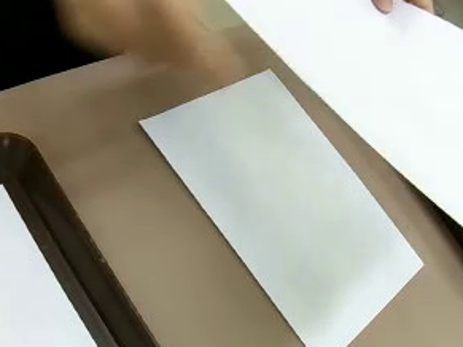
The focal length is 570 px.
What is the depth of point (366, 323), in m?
0.559
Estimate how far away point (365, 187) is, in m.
0.643
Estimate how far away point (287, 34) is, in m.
0.414
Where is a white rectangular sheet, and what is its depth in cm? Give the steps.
Location: (282, 194)
Edge pixels: (207, 95), (372, 316)
Size in the image = sqrt((372 - 207)^2 + (316 - 95)^2) = 276 px
Physical size: about 29.1 cm
Depth = focal length * physical size / size in the image = 570 * 29.1 / 276 = 60.1 cm
